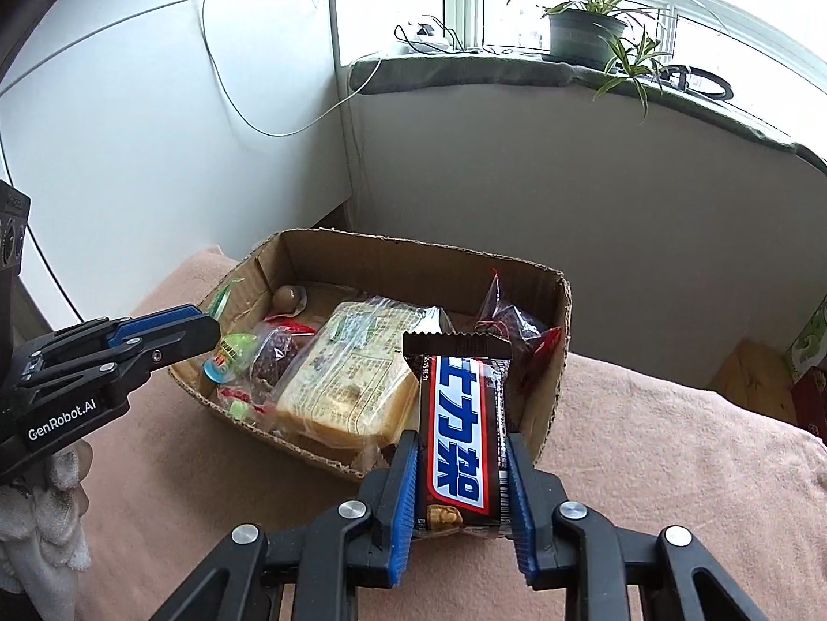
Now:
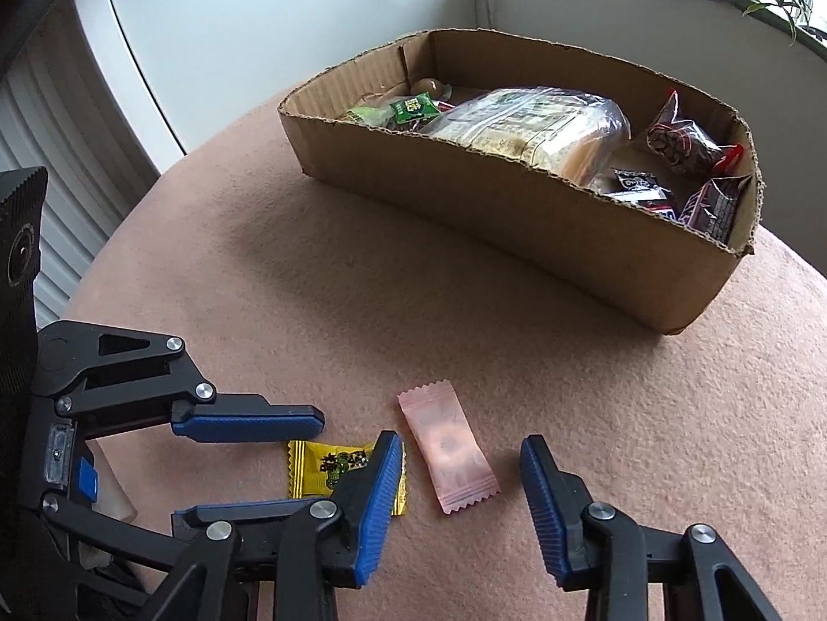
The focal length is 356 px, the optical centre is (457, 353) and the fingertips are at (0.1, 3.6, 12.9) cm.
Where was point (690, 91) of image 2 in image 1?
[514, 263]
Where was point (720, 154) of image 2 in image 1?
[539, 340]
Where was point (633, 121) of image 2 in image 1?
[459, 318]
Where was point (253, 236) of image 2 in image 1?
[175, 468]
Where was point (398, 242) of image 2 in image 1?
[281, 480]
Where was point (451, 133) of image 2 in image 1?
[299, 393]
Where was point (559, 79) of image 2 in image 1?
[396, 269]
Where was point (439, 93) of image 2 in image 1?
[297, 301]
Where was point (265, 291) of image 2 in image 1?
[197, 524]
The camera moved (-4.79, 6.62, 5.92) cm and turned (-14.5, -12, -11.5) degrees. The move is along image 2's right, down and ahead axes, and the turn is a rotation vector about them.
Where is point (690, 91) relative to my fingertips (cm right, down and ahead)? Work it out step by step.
Same point in image 1: (514, 263)
Lens distortion: too large to triangulate
Depth by eye ~ 14.6 cm
Right of the camera ~ 15.3 cm
Down from the camera ~ -17.2 cm
From the fingertips = (right, down, depth) - fingertips = (15.3, -17.2, 14.6) - (0.1, 3.6, 12.9) = (15.2, -20.8, 1.7) cm
Between the fingers? no
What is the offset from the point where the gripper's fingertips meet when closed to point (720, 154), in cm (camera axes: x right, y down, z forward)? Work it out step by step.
Same point in image 1: (539, 340)
Lens distortion: too large to triangulate
Depth by eye ~ 13.5 cm
Right of the camera ~ 14.8 cm
Down from the camera ~ -11.2 cm
From the fingertips = (right, down, depth) - fingertips = (14.8, -11.2, 13.5) - (0.1, 3.6, 12.9) = (14.7, -14.8, 0.6) cm
Between the fingers? no
